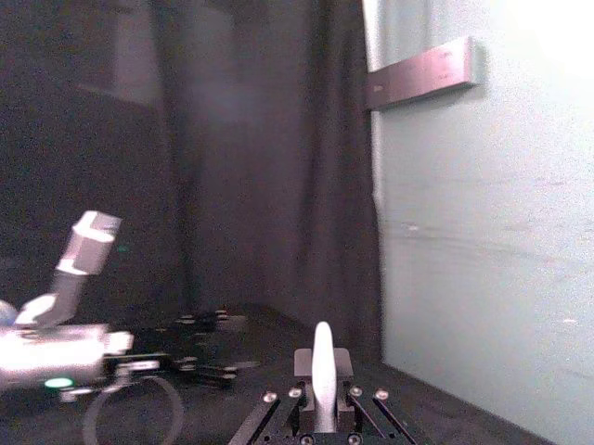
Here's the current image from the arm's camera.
Input: Depth of pixel <374, 318> from the viewer? Give it in millimeters. Leave out the unit.
Output: 917
Input: Tell me how far into the scene pixel <190, 232> sits, measured from the camera. Give it in millimeters. Leave out the unit.
Output: 823
Input: Estimate how far from the lens pixel <74, 94> is. Give it in millimeters. Leave out the unit.
Output: 695
Input: What's the camera depth reading for pixel <564, 180>? Give it in millimeters. Leave out the unit.
Output: 605
Input: For this image, is pixel <388, 323> less than 2000 millimeters away from the camera?
Output: yep
